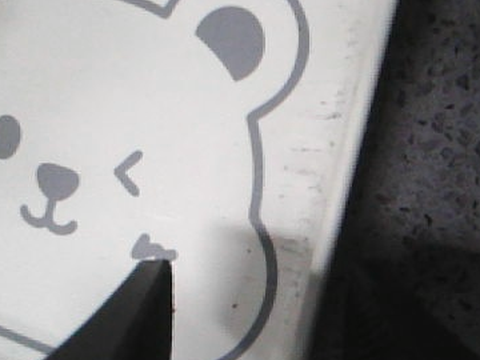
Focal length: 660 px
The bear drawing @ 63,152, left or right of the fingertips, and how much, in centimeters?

left by 4.3 cm

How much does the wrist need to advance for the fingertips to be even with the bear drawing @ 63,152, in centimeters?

3.2 cm

